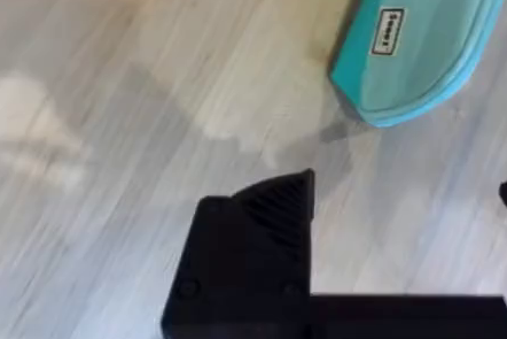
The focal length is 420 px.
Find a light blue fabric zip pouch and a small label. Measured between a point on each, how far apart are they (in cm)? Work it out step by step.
Light blue fabric zip pouch: pixel (422, 28), depth: about 25.8 cm
Small label: pixel (391, 14), depth: about 27.4 cm
Offset in the image plane: about 2.1 cm
Depth offset = 27.4 - 25.8 = 1.6 cm
Straight-line distance = sqrt(offset in the image plane^2 + depth offset^2) = sqrt(2.1^2 + 1.6^2) = 2.6 cm
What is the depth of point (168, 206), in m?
0.246
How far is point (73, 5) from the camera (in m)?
0.210
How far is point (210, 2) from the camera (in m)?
0.249
